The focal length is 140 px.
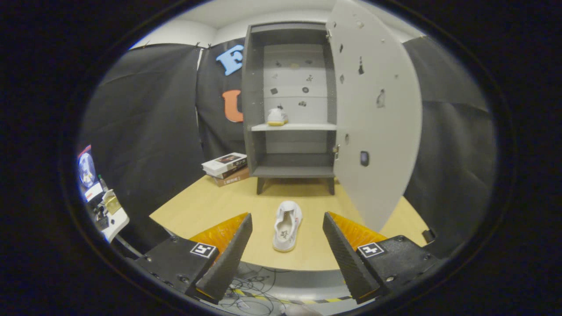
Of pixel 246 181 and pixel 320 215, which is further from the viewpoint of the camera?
pixel 246 181

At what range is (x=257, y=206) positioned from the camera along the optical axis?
0.270 metres

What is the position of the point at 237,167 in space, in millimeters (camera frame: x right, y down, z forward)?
(-126, 11, 370)

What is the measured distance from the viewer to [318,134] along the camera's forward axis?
1.146 ft

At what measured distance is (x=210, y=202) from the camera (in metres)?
0.271

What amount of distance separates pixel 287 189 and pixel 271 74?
0.320m

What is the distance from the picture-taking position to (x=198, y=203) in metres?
0.264

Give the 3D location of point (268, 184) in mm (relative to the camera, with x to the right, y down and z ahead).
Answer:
(-40, 58, 351)

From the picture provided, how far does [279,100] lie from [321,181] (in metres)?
0.248

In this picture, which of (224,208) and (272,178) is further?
(272,178)

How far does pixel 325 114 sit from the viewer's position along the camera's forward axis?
310 mm

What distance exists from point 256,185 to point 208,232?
0.856ft

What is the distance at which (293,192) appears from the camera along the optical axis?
1.030 ft

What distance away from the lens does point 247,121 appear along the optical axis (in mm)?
229

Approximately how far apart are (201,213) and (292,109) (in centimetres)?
32.5

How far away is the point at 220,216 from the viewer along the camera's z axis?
0.233 meters
